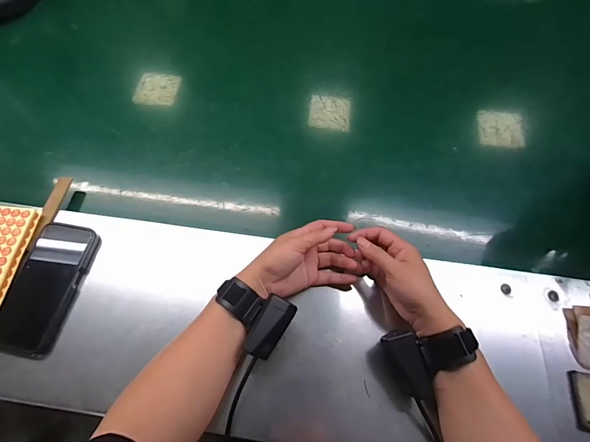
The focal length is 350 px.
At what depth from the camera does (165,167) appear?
568 millimetres

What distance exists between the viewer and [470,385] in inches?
14.94

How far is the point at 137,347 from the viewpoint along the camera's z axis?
1.424 ft

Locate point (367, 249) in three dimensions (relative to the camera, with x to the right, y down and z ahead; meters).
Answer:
(0.089, 0.034, 0.437)

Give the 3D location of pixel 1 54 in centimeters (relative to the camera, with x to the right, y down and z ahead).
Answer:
(-67.6, -38.4, 74.8)

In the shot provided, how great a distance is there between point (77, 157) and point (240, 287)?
38.2 cm

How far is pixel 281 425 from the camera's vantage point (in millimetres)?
409

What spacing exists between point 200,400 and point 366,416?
18.8 centimetres

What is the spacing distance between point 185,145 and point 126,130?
0.382ft

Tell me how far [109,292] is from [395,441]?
388 millimetres

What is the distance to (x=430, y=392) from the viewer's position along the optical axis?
406mm

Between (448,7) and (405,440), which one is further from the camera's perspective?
(448,7)

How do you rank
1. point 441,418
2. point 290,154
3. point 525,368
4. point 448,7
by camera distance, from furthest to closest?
point 448,7 > point 290,154 > point 525,368 > point 441,418

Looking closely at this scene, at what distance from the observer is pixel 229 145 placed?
593 millimetres

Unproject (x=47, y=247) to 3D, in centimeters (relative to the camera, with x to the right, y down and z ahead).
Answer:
(-34.5, 3.6, 47.0)

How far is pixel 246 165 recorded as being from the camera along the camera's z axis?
576 millimetres

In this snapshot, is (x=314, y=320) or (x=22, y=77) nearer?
(x=314, y=320)

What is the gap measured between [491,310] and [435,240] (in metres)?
0.116

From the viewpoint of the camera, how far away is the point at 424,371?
401 mm

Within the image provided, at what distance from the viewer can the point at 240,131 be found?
608mm

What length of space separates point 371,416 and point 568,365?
0.838 ft

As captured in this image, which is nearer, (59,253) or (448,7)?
(59,253)

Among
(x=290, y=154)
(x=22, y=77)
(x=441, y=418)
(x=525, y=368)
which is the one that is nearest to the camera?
(x=441, y=418)
